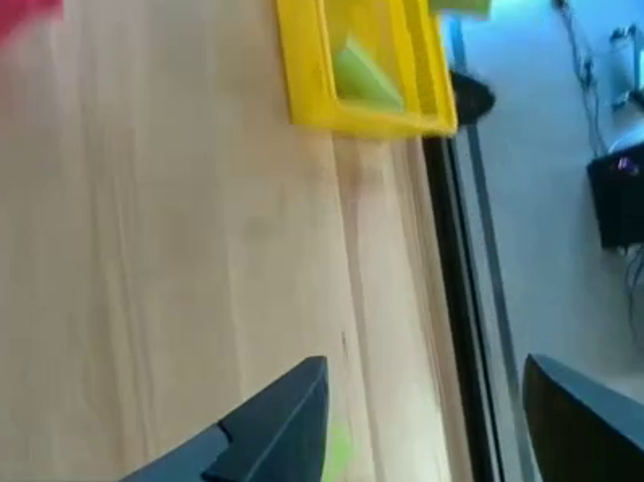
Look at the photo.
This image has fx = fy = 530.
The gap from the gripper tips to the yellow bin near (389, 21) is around 0.37m.
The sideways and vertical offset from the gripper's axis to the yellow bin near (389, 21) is 0.01m to the left and 0.11m up.
